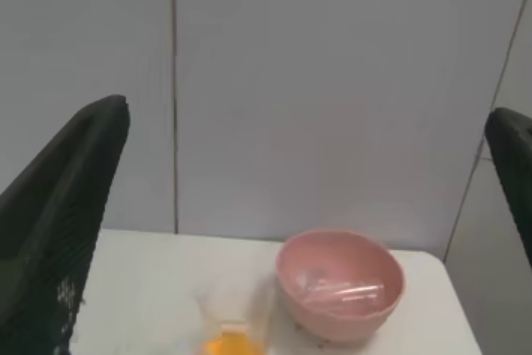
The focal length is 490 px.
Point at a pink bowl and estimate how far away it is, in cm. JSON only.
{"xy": [334, 252], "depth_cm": 63.0}
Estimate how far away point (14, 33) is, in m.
0.58
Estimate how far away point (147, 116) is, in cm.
62.8
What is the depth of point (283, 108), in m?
0.62
